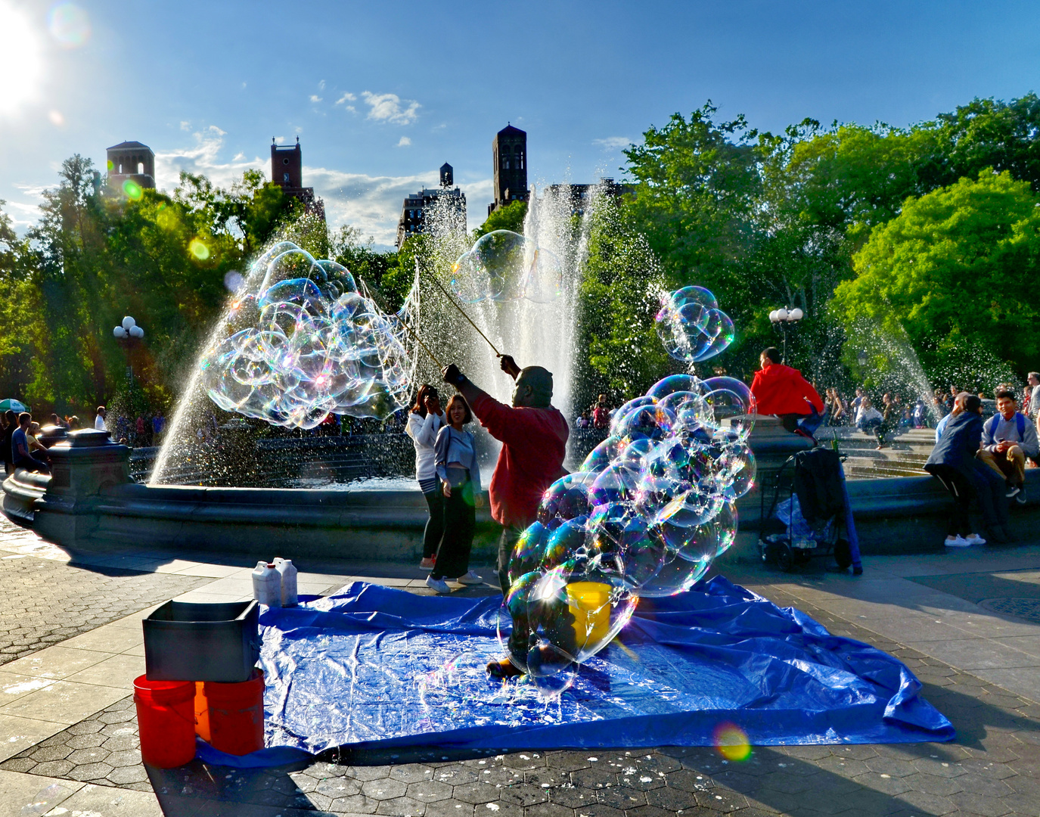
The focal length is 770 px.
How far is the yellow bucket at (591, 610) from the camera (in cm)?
429.7
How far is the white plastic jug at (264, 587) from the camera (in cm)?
625.0
